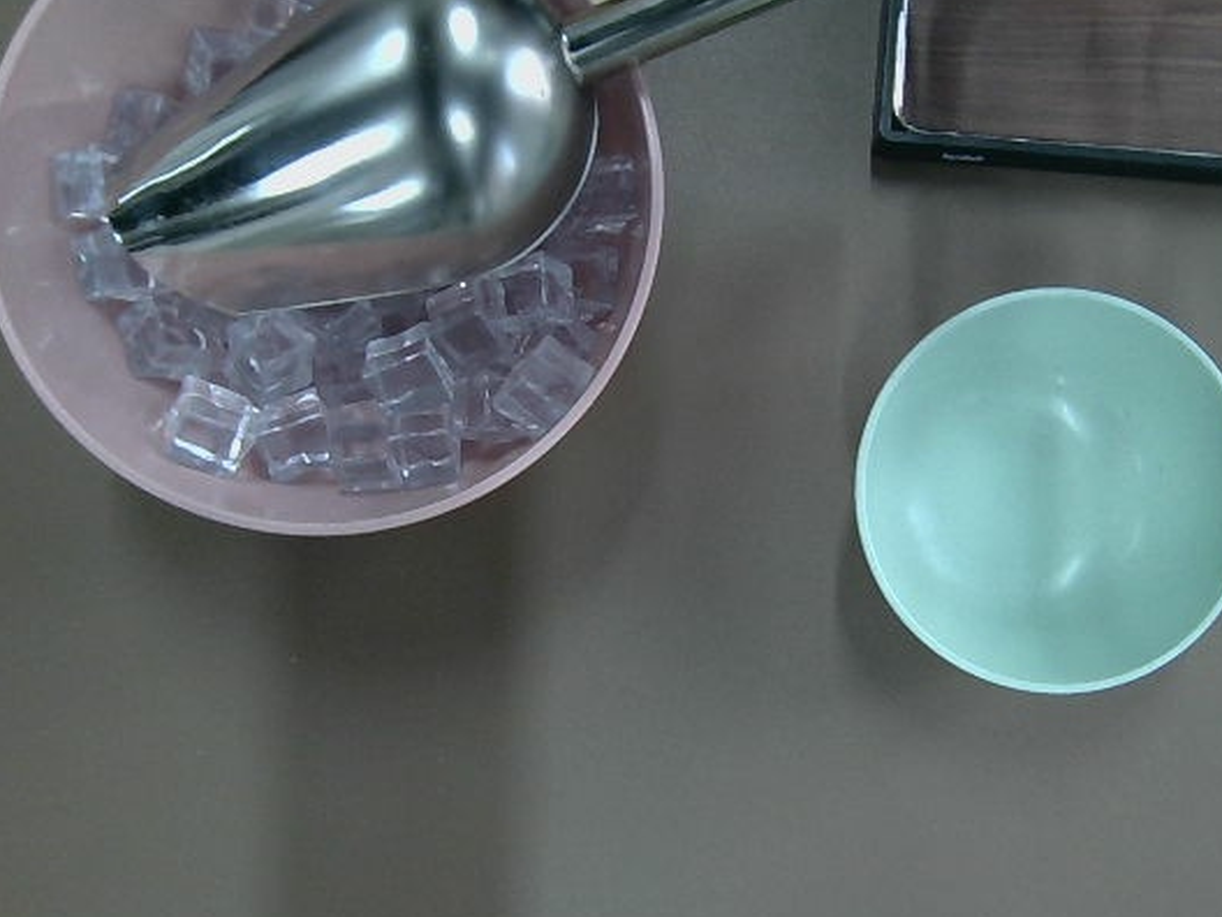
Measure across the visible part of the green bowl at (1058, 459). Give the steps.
True size ~ 13.6 cm
Opposite edges: (1057, 290), (1057, 691)
Size in pixels = 691 - 290 = 401 px
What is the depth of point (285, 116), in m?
0.29
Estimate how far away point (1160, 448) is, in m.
0.39
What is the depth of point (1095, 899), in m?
0.41
